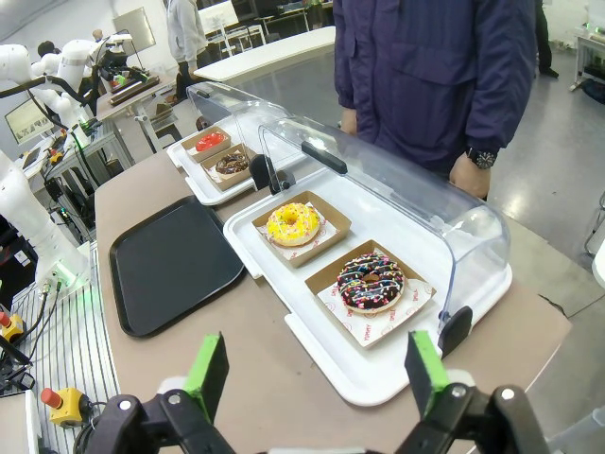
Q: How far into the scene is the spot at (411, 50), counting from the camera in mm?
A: About 578 millimetres.
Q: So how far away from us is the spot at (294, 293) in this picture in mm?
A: About 509 millimetres.
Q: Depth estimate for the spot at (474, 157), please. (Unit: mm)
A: About 613 millimetres.
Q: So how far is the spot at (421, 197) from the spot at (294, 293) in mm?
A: About 250 millimetres.
